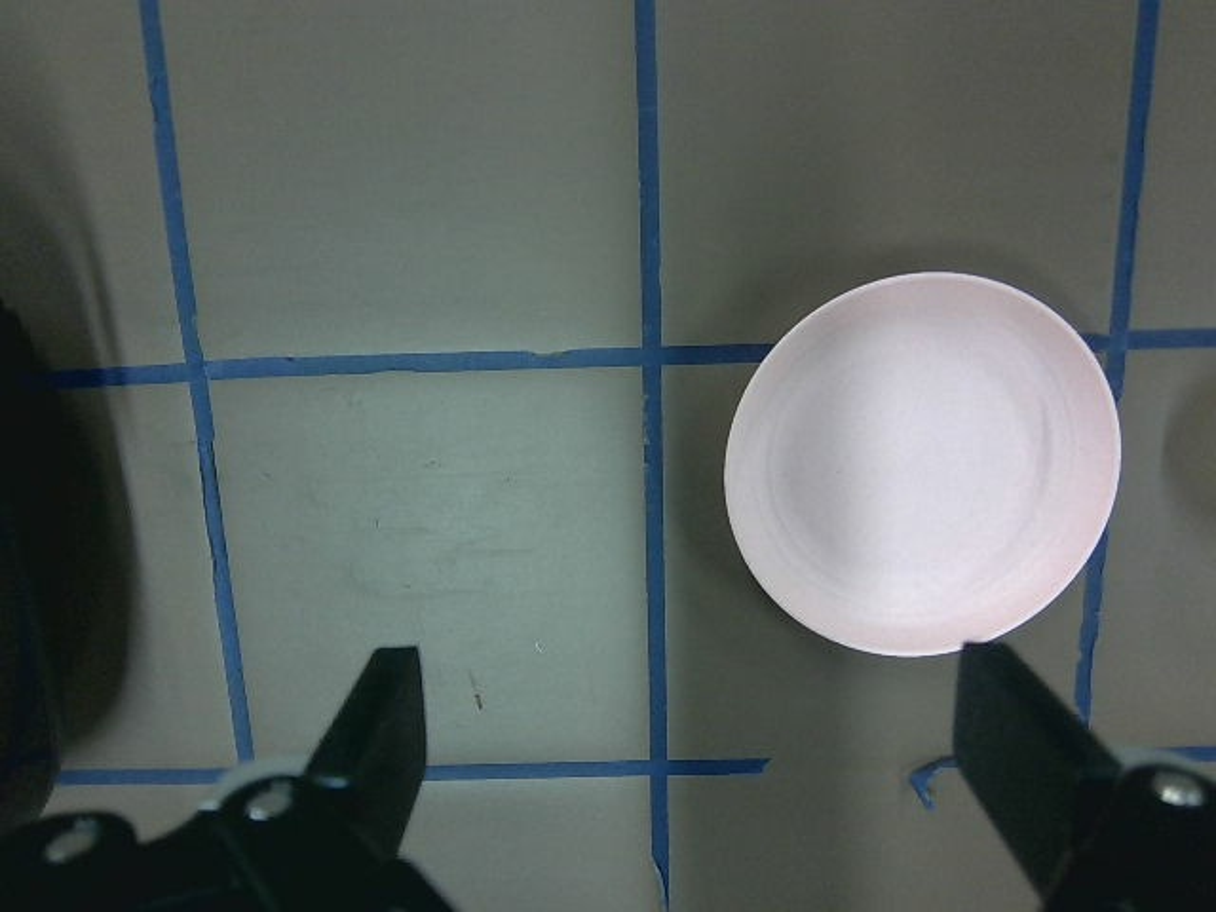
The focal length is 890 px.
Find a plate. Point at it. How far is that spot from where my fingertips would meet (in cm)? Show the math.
Where the fingertips would meet: pixel (687, 668), depth ~ 15.9 cm
Plate: pixel (922, 447), depth ~ 46.7 cm
Forward = object depth - fingertip depth = 46.7 - 15.9 = 30.8 cm
Right of the fingertips ~ 14.6 cm
Down from the fingertips ~ -4.1 cm
Straight-line distance = sqrt(forward**2 + right**2 + down**2) = sqrt(30.8**2 + 14.6**2 + (-4.1)**2) = 34.3 cm
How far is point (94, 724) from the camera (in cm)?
51.2
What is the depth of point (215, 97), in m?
0.44
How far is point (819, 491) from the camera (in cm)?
47.2
